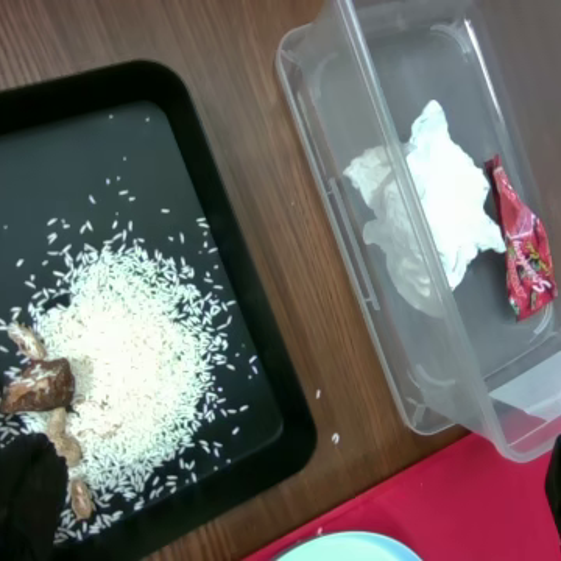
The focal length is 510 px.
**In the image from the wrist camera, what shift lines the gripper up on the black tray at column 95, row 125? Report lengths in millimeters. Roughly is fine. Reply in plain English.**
Needs 134 mm left and 21 mm up to point at the black tray at column 95, row 125.

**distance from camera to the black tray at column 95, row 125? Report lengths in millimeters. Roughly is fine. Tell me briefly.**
It's roughly 321 mm from the lens.

